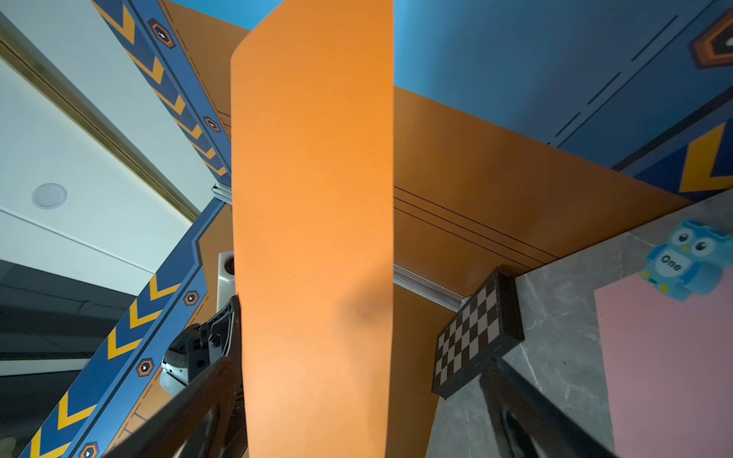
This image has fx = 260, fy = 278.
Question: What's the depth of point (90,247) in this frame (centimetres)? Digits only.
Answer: 165.3

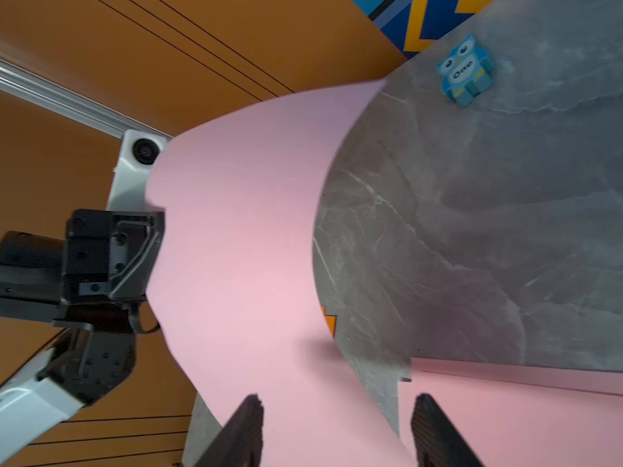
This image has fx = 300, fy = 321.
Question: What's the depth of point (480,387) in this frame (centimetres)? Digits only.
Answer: 23.7

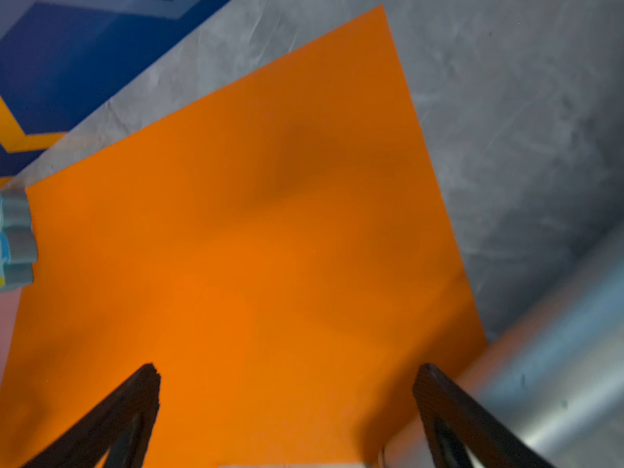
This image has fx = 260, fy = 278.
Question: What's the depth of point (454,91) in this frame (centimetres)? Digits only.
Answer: 13.5

